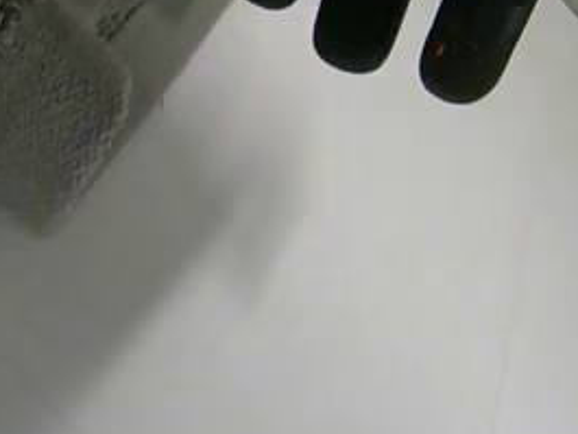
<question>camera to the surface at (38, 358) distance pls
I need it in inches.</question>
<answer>Roughly 6 inches.</answer>
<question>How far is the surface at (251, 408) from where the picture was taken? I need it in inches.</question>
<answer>Somewhere near 7 inches.</answer>
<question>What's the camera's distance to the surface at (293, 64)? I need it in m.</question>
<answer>Roughly 0.27 meters.</answer>
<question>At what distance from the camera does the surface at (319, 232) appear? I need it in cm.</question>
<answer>Maybe 24 centimeters.</answer>
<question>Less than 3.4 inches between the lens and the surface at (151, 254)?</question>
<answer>nope</answer>
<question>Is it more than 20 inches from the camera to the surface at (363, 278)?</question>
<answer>nope</answer>
